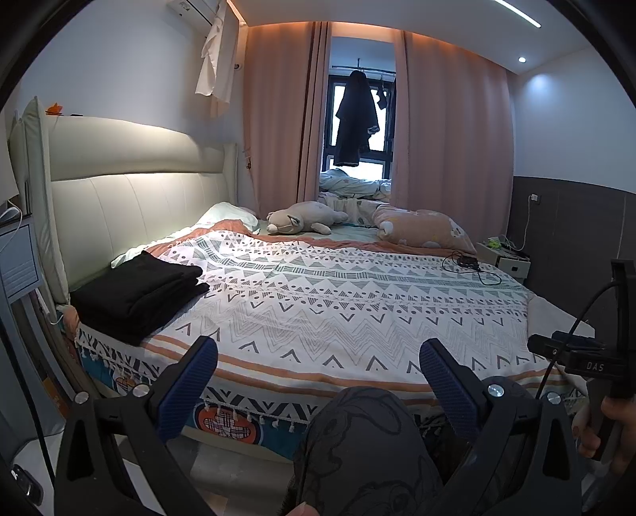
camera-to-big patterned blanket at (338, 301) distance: 65.7 cm
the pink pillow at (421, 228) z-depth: 132.7 cm
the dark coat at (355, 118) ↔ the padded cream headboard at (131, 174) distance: 187.7 cm
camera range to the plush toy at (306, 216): 154.0 cm
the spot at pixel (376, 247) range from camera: 124.9 cm
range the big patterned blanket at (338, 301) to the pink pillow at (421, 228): 93.2 cm
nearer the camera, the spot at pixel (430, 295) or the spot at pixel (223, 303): the spot at pixel (223, 303)
